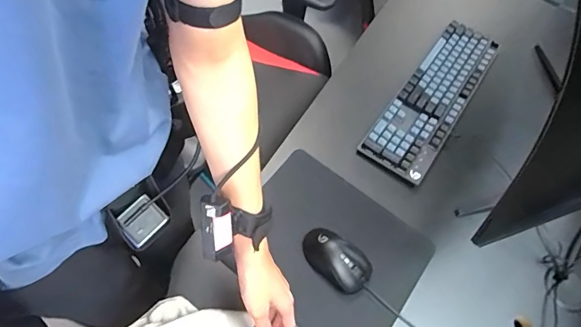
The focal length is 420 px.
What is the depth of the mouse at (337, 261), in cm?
67.7
